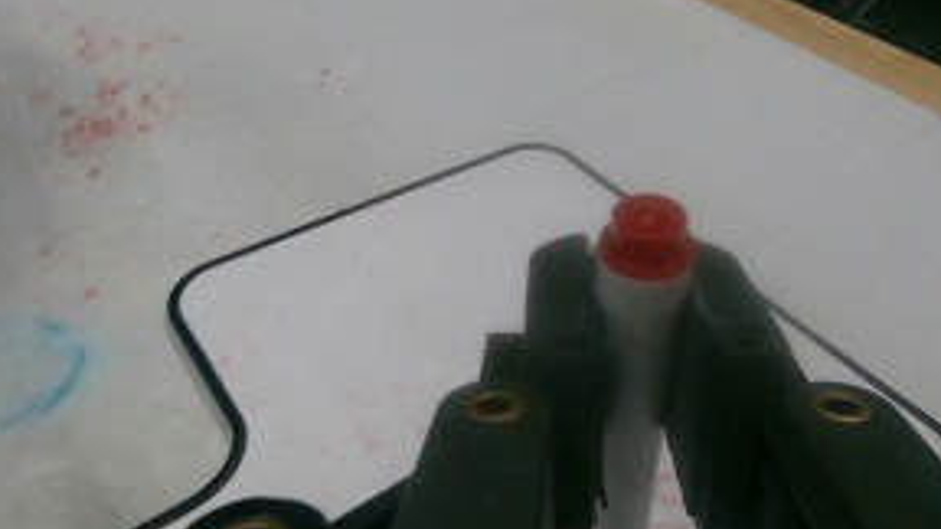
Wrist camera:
Question: What gripper opening do I need for the red cap at (x=642, y=243)?
Answer: Somewhere near 0.011 metres.

Question: Work out how far the red cap at (x=642, y=243) is from the camera's viewpoint.
Answer: About 0.084 metres.

